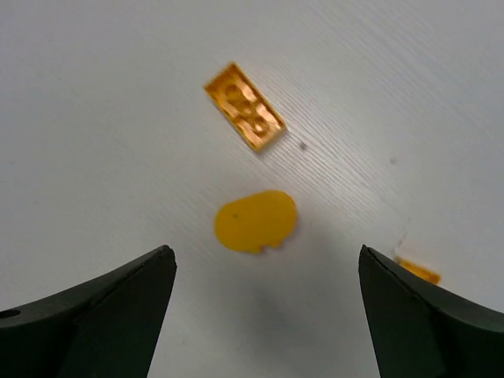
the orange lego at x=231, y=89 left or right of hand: left
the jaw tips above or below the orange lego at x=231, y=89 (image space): below
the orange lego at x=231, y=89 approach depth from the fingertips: 15.9 centimetres
